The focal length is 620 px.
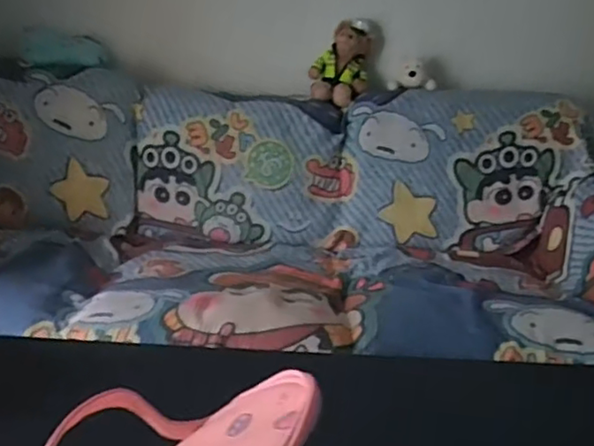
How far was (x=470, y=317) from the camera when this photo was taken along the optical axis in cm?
130.4

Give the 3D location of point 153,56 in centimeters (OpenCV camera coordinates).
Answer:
(-46.7, -54.2, 202.6)

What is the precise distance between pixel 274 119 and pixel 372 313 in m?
0.613

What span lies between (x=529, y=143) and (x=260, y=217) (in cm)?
74.9

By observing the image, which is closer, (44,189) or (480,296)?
(480,296)

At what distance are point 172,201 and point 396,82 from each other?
70.6 cm

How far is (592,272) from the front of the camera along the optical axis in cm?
144.9

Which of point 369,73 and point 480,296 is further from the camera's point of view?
point 369,73

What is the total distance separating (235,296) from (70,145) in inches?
26.77

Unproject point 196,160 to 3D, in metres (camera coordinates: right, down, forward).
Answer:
(-0.272, -0.169, 1.687)

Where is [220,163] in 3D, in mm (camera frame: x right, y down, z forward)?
(-207, -161, 1685)

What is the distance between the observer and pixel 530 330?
129.7cm

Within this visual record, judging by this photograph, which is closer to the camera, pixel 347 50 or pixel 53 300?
pixel 53 300

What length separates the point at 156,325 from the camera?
1.231 m

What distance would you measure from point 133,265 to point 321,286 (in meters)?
0.472

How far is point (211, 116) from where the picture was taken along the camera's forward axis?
168.1 centimetres

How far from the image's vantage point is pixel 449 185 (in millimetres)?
1697

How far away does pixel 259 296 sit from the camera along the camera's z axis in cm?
137.3

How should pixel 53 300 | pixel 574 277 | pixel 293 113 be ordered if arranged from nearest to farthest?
pixel 53 300
pixel 574 277
pixel 293 113

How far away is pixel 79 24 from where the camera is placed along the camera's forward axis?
1.827 m

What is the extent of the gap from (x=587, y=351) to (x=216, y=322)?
75.0cm

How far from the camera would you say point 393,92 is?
171.9cm

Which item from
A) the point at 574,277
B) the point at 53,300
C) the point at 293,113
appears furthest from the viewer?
the point at 293,113
